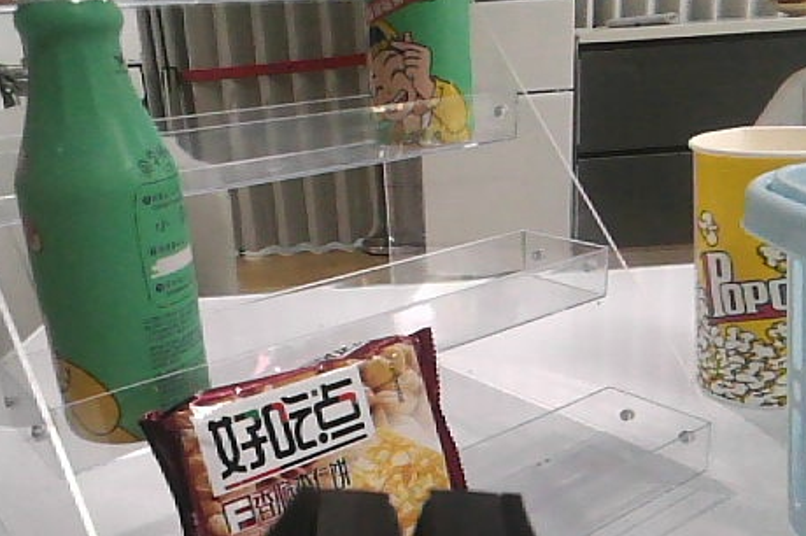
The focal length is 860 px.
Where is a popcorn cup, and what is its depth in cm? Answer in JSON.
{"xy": [761, 263], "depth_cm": 55.8}
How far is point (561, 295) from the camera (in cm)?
52.3
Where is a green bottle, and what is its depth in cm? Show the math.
Location: (107, 221)
Endpoints: (22, 219), (183, 186)
Span in pixels = √((183 − 22)² + (219 − 186)²) = 164 px
Physical span ≈ 6.5 cm
Distance from the camera = focal length × physical span / span in pixels = 860 × 6.5 / 164 = 34.1 cm
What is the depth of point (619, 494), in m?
0.50
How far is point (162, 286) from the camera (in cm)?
36.1
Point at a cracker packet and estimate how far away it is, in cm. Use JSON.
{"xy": [312, 449], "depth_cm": 36.8}
